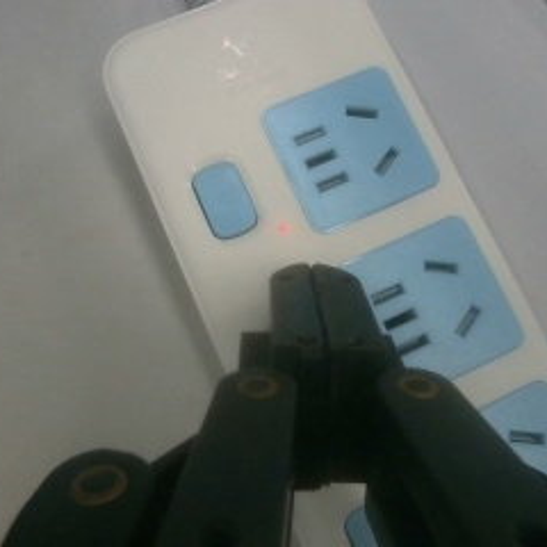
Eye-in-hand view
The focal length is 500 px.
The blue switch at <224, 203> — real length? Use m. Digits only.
0.018
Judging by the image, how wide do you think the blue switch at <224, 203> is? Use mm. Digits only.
11
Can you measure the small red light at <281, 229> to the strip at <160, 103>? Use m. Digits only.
0.043
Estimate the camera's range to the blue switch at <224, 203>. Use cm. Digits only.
11.6
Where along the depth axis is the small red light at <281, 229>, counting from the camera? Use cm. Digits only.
11.6
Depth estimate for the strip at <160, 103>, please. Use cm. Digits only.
12.0
